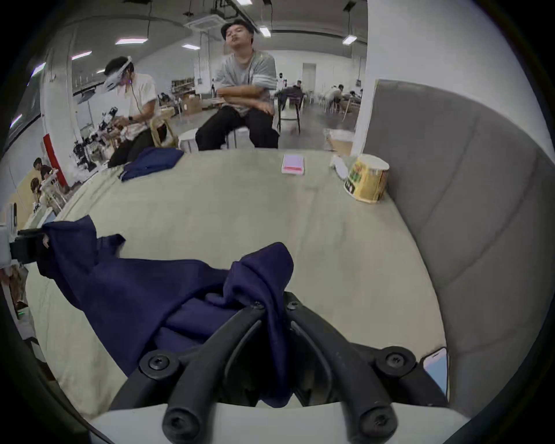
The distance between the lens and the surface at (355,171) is 17 inches.
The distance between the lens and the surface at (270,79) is 33 inches.
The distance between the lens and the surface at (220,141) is 36 inches.
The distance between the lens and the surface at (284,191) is 18 inches.
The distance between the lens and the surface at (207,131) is 33 inches.
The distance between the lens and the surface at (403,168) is 14 inches.
